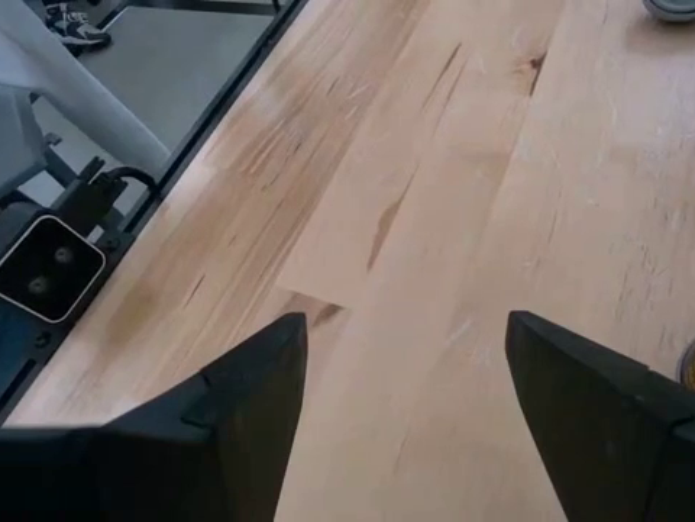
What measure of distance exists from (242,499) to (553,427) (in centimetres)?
5.6

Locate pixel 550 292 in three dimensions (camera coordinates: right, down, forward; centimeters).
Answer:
(8.5, 1.3, 19.3)

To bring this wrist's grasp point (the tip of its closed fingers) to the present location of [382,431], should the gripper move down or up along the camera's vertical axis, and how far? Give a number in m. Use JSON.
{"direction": "down", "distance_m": 0.047}

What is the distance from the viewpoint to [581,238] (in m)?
0.20

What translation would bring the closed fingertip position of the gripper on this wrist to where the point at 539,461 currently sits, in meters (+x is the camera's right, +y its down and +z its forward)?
(0.053, 0.052, 0.054)

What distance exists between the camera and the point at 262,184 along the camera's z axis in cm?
26.7

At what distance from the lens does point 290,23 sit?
0.34 metres

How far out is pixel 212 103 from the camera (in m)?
0.32

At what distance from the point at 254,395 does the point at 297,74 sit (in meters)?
0.28

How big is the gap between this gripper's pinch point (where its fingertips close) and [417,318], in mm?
96

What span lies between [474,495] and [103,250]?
0.708ft

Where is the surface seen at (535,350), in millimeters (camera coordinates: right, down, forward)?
(37, 18, 92)

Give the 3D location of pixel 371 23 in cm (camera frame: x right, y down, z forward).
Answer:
(1.6, -16.1, 32.0)

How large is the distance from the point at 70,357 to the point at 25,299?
0.04 metres

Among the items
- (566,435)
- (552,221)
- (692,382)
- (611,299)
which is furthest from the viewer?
(552,221)

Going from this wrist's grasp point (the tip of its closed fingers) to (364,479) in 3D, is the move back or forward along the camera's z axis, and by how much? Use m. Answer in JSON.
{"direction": "forward", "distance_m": 0.067}

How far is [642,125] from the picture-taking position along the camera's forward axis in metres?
0.22

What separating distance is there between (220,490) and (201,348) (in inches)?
6.78

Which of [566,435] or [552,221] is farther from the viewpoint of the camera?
[552,221]

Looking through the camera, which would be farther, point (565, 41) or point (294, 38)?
point (294, 38)

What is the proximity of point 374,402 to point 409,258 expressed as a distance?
6.7cm

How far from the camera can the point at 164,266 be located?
254mm

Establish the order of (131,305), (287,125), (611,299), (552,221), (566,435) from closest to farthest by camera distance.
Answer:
(566,435), (611,299), (552,221), (131,305), (287,125)

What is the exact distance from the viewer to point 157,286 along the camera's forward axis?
9.78 inches

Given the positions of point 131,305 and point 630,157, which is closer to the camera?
point 630,157

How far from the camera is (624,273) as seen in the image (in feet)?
0.62

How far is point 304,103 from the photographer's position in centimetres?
29.4
